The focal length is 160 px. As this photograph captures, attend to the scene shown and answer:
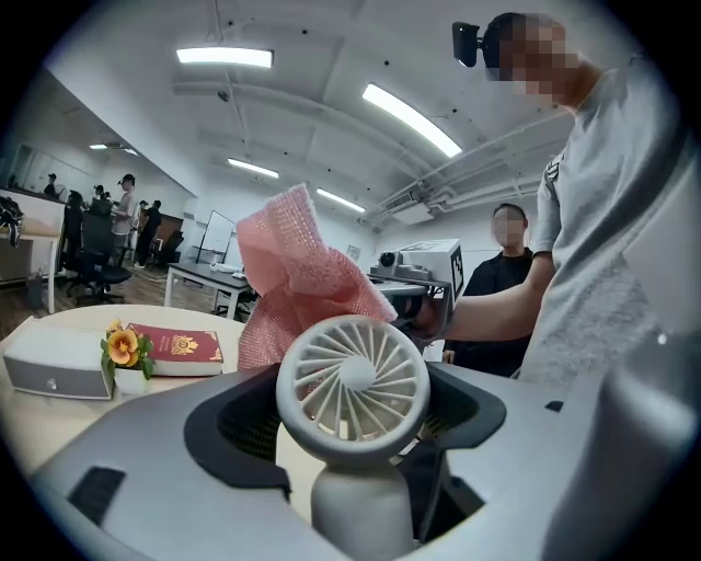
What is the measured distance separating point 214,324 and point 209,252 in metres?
4.11

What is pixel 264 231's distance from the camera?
8.2 cm

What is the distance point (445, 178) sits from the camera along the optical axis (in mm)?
2487

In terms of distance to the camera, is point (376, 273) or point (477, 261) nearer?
point (376, 273)

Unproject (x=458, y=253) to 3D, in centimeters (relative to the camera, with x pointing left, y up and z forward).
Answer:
(-12.1, 3.4, 16.6)

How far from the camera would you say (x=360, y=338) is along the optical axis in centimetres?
8.2

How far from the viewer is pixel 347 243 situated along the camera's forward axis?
17.257 feet

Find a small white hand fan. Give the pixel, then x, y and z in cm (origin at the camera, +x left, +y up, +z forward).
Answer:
(352, 384), at (-0.1, -4.6, 7.0)

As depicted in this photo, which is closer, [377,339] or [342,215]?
[377,339]

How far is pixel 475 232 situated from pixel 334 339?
3364 mm

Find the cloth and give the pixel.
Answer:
(292,278)

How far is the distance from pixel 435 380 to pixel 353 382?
0.127 ft

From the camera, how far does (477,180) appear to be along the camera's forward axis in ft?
7.04

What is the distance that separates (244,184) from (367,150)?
3.60 m

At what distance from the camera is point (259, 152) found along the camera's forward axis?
124.54 inches

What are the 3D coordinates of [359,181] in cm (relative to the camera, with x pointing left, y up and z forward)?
(-23.3, 254.3, 372.1)

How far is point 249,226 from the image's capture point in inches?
3.27

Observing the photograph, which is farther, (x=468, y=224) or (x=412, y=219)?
(x=412, y=219)

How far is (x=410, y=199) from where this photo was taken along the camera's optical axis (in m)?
2.96
